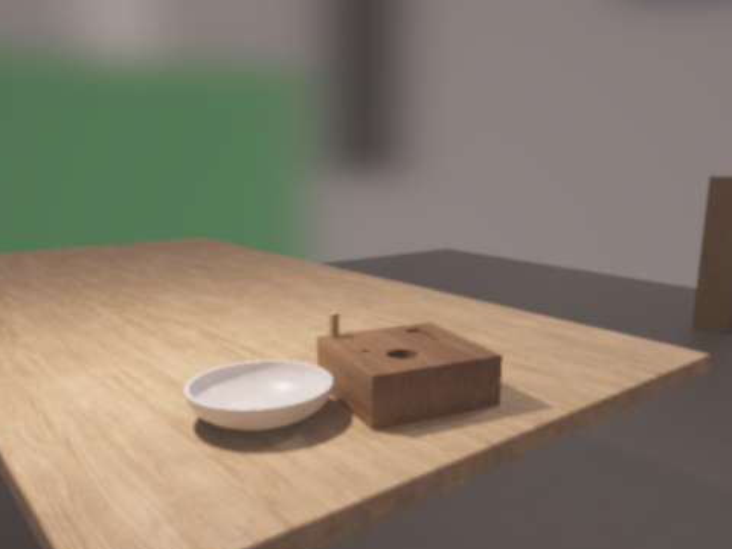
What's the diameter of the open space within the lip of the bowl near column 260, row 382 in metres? 0.15 m
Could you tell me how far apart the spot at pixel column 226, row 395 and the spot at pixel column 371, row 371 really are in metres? 0.19 m
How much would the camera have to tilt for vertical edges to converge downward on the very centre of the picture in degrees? 80 degrees
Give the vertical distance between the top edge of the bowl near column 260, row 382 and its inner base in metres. 0.03 m
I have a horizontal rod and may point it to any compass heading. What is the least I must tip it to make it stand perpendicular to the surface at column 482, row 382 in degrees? 0 degrees
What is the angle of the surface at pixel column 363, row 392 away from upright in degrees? 0 degrees
